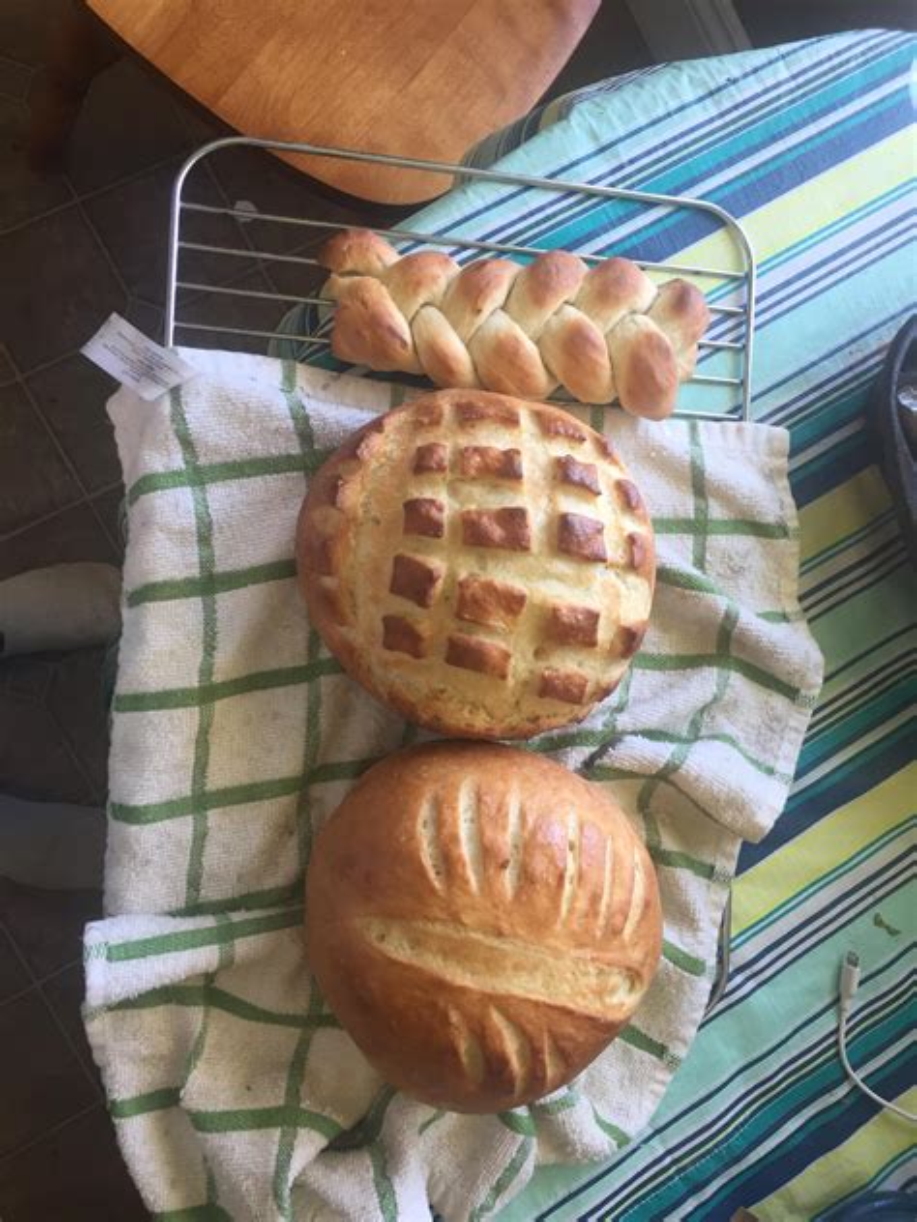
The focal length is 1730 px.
true distance the braided bread loaf seen at x=517, y=323 to pixel x=869, y=95 ... 0.345 m
camera range to the round bread loaf seen at x=480, y=921 ... 0.944 m
the braided bread loaf seen at x=517, y=323 distance to camera ... 1.032 m
